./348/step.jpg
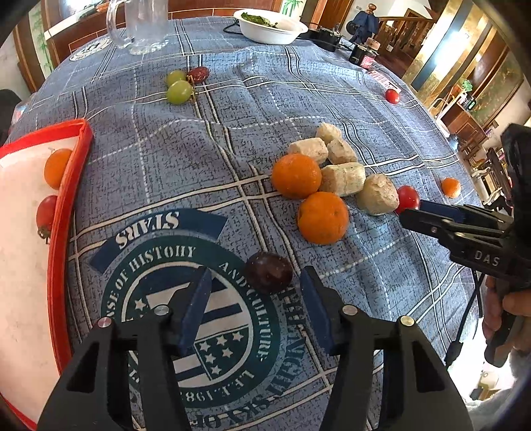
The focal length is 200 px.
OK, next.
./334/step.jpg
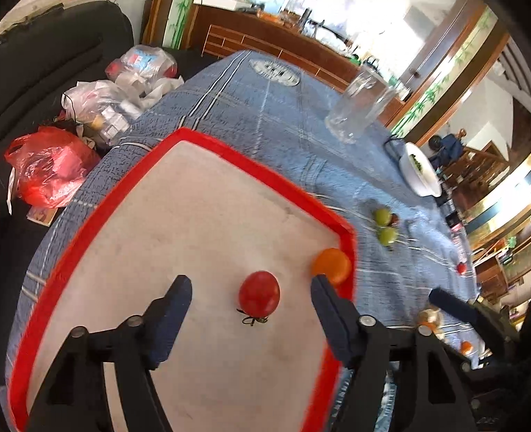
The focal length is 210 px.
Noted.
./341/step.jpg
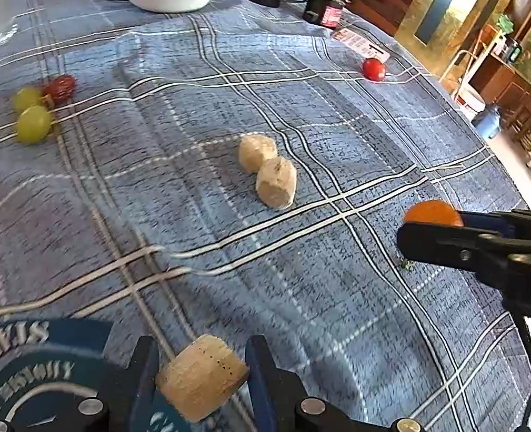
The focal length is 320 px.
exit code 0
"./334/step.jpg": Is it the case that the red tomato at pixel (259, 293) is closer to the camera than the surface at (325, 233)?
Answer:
yes
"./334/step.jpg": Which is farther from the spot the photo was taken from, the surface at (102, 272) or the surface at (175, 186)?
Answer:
the surface at (175, 186)
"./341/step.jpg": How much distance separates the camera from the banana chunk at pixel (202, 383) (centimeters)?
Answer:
9.4 centimetres
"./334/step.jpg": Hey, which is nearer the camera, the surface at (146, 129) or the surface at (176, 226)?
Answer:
the surface at (176, 226)
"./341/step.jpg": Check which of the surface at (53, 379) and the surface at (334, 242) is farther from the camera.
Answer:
the surface at (334, 242)
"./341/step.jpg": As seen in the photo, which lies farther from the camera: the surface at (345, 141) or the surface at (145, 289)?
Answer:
the surface at (345, 141)
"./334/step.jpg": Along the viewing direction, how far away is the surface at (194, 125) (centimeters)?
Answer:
20.6 centimetres
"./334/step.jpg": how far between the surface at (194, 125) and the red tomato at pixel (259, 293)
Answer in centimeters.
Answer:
17.9 centimetres
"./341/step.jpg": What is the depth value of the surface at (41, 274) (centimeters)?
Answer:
13.7 centimetres
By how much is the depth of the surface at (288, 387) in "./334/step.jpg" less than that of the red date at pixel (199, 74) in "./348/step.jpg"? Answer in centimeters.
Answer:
6.4 centimetres
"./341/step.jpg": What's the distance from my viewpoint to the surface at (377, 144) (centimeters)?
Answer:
28.8 centimetres
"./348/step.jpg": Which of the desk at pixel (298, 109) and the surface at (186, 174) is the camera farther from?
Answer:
the desk at pixel (298, 109)
